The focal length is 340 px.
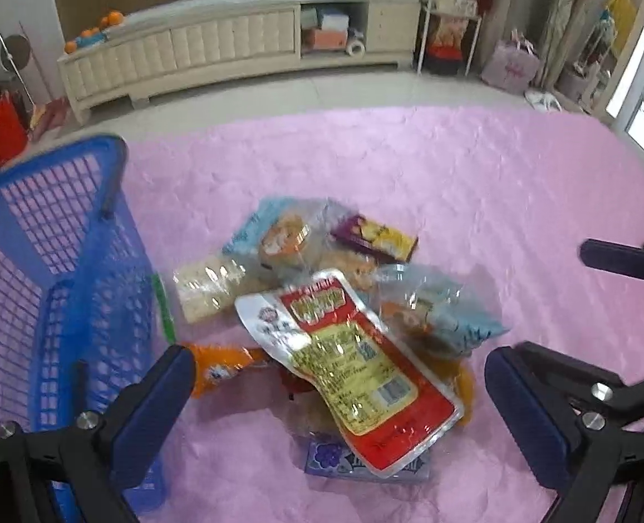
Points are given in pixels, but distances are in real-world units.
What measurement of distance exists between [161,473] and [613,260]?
0.312m

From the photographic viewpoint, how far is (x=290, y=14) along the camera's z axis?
115.5 centimetres

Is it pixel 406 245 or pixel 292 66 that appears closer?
pixel 406 245

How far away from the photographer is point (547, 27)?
120.6cm

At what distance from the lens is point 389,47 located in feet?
4.539

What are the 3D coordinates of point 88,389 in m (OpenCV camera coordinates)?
(-0.098, 0.055, 0.111)

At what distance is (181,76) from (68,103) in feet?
2.556

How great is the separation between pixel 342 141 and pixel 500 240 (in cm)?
22.2

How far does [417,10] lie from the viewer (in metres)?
1.228

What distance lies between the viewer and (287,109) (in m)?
1.228

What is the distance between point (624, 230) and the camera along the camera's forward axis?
32.8 centimetres

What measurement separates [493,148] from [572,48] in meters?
1.851

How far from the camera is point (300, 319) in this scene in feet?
0.739

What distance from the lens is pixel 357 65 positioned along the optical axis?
148.5cm

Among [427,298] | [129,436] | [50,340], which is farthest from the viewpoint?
[50,340]

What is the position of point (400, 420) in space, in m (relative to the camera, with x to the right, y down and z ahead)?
(0.044, 0.092, 0.178)

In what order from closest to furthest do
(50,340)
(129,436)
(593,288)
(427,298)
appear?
(129,436) → (427,298) → (50,340) → (593,288)

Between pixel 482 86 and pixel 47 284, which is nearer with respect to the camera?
pixel 47 284

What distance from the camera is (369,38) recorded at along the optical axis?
1324 millimetres

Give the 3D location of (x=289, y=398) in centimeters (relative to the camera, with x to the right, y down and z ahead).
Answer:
(-2.3, 9.4, 22.1)

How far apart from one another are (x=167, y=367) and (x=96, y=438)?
3.6cm

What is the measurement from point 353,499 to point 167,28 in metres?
1.546

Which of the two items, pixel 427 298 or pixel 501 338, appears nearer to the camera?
pixel 427 298
